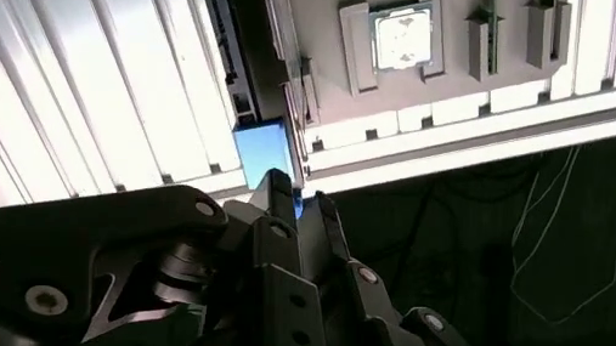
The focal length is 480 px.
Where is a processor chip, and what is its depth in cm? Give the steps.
Location: (402, 28)
Edges: (400, 9), (404, 68)
Apparent span = sqrt((404 - 400)^2 + (68 - 9)^2) = 59 px
Actual span ≈ 3.5 cm
Distance = focal length * actual span / apparent span = 480 * 3.5 / 59 = 28.5 cm
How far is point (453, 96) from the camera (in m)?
0.327
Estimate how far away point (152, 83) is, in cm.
34.0
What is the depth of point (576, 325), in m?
1.521
